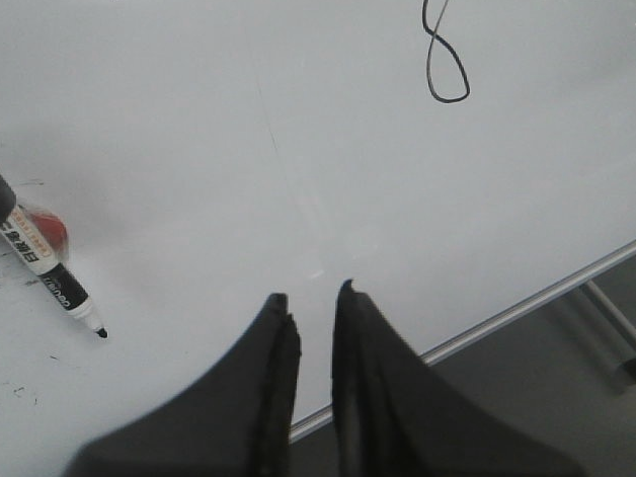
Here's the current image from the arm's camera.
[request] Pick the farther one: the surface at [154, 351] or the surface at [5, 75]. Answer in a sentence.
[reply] I'd go with the surface at [154, 351].
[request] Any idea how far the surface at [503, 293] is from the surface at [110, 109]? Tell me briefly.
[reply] Best guess: 0.38 m.
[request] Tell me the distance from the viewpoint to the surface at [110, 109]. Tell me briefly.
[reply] Depth: 0.29 m.
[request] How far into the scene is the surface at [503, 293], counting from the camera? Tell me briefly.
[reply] 0.48 m from the camera.
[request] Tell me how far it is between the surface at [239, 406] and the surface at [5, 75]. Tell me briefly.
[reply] approx 0.26 m
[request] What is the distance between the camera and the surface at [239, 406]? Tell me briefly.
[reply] 0.07 m, roughly.
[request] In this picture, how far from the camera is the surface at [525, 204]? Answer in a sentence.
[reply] That's 0.44 m.
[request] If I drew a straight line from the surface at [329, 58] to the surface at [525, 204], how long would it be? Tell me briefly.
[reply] 0.23 m or so.
